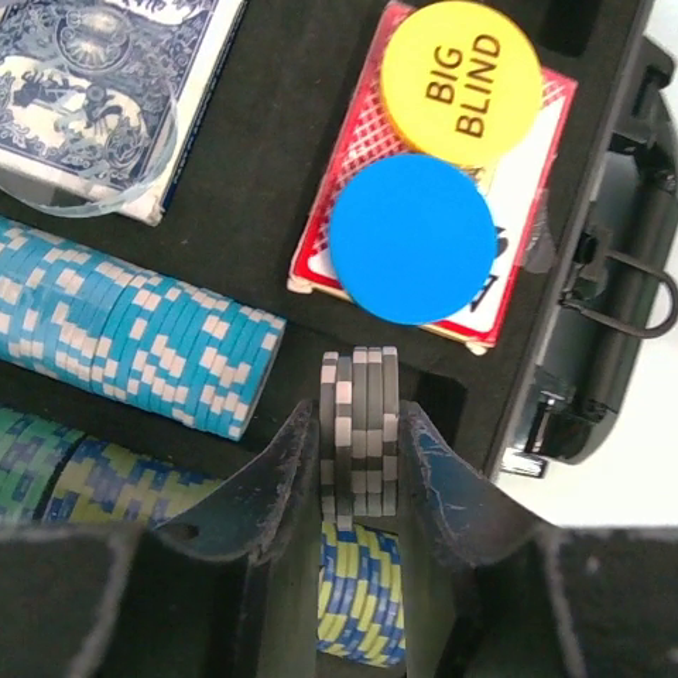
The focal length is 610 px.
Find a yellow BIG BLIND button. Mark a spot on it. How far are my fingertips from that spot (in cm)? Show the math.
Where the fingertips would meet: pixel (361, 413), depth ≈ 14.9 cm
Yellow BIG BLIND button: pixel (462, 78), depth ≈ 18.0 cm
Ahead = object depth - fingertip depth = 18.0 - 14.9 = 3.1 cm
Right of the fingertips ≈ 3.0 cm
Down from the fingertips ≈ -9.6 cm
Distance = √(ahead² + right² + down²) = √(3.1² + 3.0² + (-9.6)²) = 10.5 cm
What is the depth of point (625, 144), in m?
0.212
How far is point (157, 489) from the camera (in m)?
0.170
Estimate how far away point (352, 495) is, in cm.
12.8
